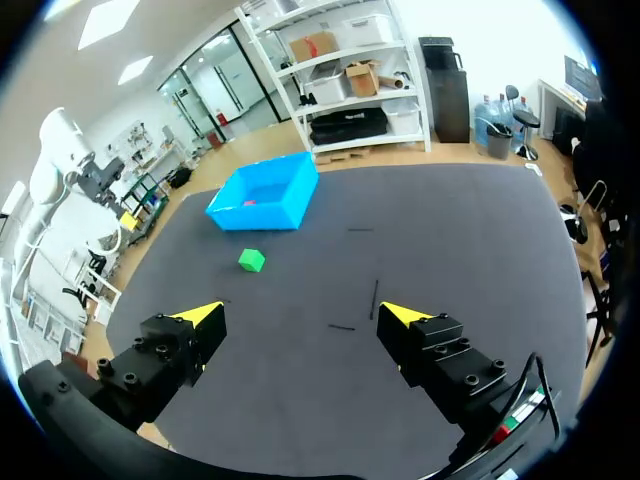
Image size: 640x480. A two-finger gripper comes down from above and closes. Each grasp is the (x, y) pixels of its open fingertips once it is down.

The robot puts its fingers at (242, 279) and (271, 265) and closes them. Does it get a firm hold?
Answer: No

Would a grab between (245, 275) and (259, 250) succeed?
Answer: Yes

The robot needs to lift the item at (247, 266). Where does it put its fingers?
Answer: [[240, 270], [268, 255]]

